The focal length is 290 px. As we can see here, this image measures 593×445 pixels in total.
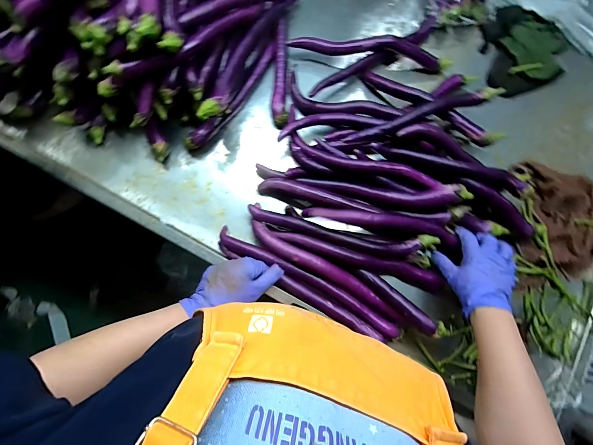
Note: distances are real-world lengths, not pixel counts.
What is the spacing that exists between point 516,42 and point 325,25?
475 millimetres

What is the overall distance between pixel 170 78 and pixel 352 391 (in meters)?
0.503

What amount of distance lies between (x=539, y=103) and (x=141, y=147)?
899 mm

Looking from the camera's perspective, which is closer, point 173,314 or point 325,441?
point 325,441

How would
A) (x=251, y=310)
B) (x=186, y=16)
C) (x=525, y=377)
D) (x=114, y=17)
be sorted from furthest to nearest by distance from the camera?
(x=186, y=16) > (x=114, y=17) > (x=525, y=377) > (x=251, y=310)

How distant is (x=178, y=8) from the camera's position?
46.2 cm

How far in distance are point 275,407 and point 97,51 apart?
0.517 m

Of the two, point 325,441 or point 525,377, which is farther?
point 525,377

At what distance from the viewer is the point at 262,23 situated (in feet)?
1.807

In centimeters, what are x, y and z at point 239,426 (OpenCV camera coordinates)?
(-3.3, 11.8, 16.6)

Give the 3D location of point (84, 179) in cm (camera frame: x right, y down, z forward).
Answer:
(-38.8, -7.8, 52.6)

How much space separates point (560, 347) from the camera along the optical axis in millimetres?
552

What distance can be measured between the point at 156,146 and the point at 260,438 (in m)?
0.509

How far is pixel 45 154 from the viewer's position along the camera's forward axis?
540 millimetres

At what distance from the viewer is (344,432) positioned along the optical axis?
178 mm

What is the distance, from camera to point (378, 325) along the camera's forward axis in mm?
497

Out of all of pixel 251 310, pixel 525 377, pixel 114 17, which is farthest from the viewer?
pixel 114 17

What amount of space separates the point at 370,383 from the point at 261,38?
0.610 meters

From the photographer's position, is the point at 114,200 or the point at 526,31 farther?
the point at 526,31

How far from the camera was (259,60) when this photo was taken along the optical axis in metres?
0.587

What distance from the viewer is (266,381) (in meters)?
0.191

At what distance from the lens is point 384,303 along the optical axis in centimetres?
50.2

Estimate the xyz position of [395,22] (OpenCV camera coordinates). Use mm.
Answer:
(237, -480, 690)
